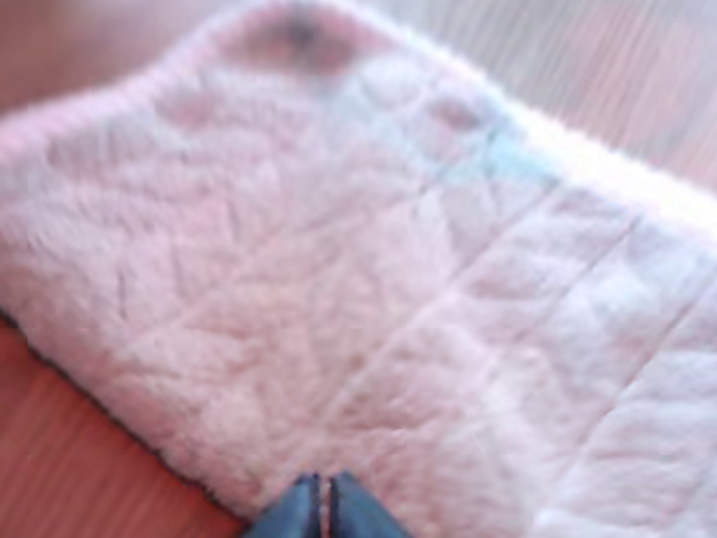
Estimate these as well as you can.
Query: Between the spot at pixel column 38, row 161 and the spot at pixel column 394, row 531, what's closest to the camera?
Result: spot at pixel column 394, row 531
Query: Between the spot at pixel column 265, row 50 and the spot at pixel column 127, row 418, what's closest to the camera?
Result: spot at pixel column 127, row 418
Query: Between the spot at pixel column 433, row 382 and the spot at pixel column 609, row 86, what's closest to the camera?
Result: spot at pixel column 433, row 382
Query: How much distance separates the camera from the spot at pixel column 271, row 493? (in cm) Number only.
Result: 16.4
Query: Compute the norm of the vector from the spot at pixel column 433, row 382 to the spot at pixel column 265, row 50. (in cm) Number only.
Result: 11.0
